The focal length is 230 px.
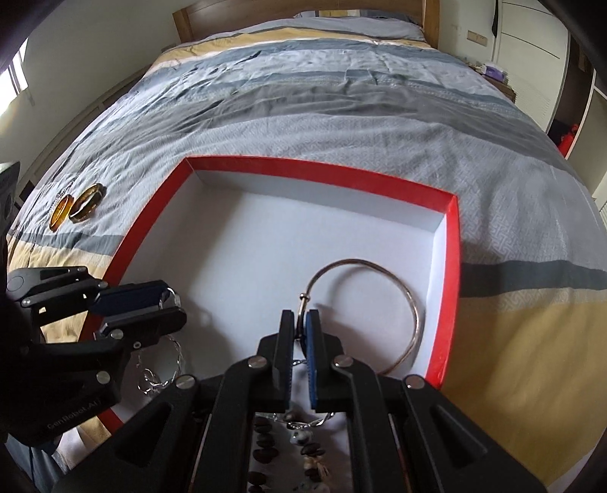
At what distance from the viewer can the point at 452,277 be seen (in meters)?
0.095

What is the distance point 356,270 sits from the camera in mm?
137

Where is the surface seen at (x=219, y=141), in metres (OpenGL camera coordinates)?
(-0.096, 0.135, -0.240)

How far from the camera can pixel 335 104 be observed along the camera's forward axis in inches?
9.87

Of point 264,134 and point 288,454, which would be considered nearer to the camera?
point 288,454

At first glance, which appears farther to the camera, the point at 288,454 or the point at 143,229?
the point at 143,229

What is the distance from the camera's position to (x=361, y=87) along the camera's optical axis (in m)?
0.294

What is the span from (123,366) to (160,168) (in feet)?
0.800

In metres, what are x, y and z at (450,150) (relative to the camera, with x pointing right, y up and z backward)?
(0.152, 0.106, -0.183)

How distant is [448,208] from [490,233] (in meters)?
0.058

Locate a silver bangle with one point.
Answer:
[398,288]

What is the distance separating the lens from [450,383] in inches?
3.69

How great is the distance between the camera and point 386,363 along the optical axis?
0.110 meters

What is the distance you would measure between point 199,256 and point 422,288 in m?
0.151

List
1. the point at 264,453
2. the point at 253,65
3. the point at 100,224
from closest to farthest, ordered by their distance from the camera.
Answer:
the point at 264,453, the point at 100,224, the point at 253,65

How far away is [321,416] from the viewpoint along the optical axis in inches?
3.92

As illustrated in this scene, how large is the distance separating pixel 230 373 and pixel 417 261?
0.122 m

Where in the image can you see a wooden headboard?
[303, 7]

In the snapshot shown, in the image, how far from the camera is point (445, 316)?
9.1cm
